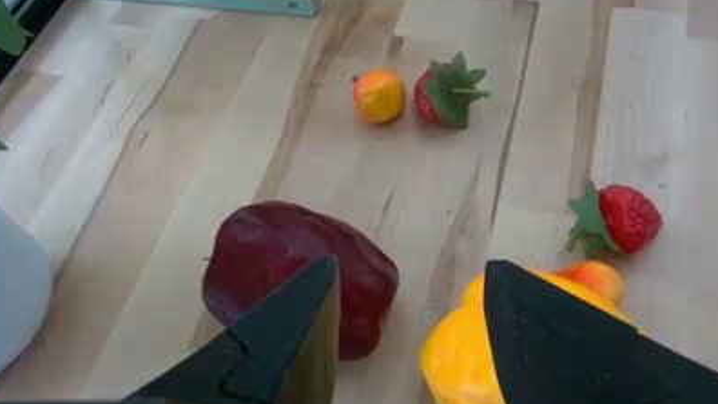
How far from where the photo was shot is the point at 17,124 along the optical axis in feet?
1.287

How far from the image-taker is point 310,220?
25.4cm

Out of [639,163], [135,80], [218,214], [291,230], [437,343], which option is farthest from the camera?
[135,80]

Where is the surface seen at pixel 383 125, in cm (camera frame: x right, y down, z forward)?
(1.4, -4.4, 34.1)

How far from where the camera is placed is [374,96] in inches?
12.77

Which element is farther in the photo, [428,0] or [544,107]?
[428,0]

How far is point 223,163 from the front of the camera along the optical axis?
0.346m

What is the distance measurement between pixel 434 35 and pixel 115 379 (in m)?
0.269

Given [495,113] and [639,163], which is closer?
[639,163]

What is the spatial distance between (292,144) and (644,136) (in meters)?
0.194

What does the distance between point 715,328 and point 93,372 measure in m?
0.290

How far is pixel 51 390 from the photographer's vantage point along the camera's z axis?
290mm

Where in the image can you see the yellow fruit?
(490, 374)

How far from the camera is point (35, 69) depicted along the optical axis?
41.8 cm

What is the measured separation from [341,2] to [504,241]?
0.210 metres

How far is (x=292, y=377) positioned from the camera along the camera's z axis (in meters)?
0.067

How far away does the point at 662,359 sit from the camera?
6.8 cm

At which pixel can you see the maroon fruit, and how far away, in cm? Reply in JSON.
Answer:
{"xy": [267, 249], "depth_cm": 24.2}

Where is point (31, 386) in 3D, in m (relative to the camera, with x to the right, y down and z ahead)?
(-0.163, 0.092, 0.293)
